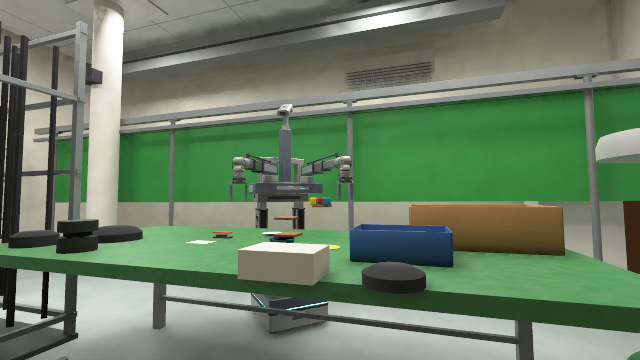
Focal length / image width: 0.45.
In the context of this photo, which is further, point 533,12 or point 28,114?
point 28,114

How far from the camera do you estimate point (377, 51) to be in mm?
4993

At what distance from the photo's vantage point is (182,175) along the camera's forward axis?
4.277m

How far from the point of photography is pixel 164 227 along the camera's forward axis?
7.601 feet

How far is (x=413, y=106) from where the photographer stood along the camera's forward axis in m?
3.318

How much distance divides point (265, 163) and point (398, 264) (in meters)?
1.632

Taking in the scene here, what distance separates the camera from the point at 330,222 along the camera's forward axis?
508.5 cm

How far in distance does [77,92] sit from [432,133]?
119.67 inches

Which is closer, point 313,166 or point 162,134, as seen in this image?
point 313,166

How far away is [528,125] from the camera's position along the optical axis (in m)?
2.990

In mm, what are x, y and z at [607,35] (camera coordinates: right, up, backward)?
(3848, 1934, -4035)

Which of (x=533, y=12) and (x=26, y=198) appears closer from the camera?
(x=533, y=12)

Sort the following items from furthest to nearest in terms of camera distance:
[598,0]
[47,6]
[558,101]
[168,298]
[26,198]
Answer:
1. [26,198]
2. [47,6]
3. [598,0]
4. [558,101]
5. [168,298]

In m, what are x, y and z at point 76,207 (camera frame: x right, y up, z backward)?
(-1.423, -0.161, -1.761)

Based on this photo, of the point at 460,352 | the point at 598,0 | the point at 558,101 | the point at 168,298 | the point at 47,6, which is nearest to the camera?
the point at 460,352

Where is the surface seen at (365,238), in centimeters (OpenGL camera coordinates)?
(15.4, -19.8, -102.0)

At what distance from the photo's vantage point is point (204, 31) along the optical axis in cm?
517.2

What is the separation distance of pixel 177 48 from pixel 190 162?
2406 mm

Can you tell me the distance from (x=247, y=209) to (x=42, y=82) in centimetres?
444.0

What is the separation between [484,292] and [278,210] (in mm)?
4842

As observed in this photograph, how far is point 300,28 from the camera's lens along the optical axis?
15.099 feet

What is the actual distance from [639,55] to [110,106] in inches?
265.76

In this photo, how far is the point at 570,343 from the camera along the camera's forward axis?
2046mm
